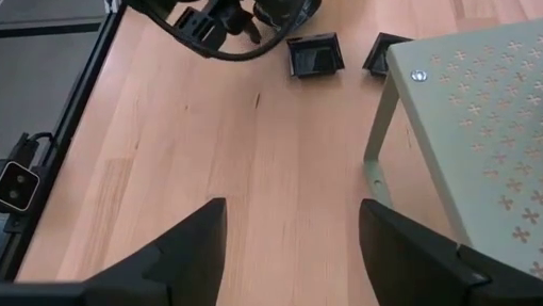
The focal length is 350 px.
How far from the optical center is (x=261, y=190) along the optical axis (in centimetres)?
35.1

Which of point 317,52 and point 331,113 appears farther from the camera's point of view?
point 317,52

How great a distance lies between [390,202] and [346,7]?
28.4cm

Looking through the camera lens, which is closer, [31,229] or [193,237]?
[193,237]

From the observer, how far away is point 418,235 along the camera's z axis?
0.266ft

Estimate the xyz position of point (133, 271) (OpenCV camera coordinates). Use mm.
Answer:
(-24, 21, 60)

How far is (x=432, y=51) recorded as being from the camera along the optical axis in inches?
8.66

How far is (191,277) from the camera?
0.220 ft

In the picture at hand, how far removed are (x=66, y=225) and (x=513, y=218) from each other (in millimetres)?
388

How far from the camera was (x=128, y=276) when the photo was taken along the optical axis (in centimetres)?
5.8

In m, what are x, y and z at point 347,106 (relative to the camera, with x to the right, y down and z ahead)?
(0.085, -0.052, 0.392)

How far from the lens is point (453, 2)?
0.456 m

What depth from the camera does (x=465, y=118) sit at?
19.3cm

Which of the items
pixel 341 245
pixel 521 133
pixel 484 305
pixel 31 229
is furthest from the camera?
pixel 31 229

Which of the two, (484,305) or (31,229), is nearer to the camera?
(484,305)

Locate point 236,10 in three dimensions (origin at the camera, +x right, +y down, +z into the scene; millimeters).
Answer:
(-34, -139, 338)

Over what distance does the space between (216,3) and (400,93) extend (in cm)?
20.4

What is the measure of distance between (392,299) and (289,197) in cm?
26.0

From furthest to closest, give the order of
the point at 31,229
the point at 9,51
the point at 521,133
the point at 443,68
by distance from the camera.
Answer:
the point at 9,51
the point at 31,229
the point at 443,68
the point at 521,133

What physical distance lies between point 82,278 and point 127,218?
70 mm

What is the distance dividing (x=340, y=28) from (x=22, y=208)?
1.408ft

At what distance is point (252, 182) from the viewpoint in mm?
357

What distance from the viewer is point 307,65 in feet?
1.390
